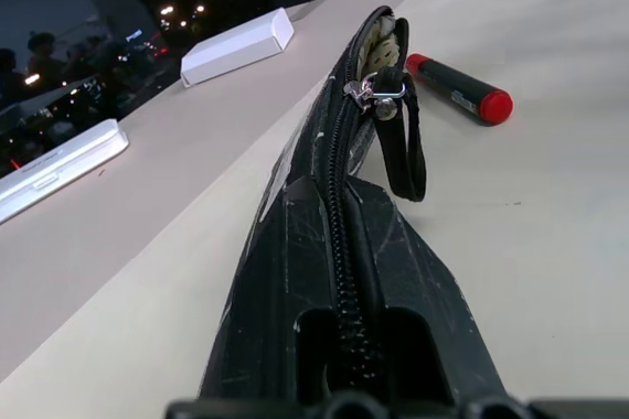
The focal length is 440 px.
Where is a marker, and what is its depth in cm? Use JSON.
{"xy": [484, 100], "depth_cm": 22.8}
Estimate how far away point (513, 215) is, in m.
0.175
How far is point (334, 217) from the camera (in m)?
0.078
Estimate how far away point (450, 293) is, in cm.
6.5
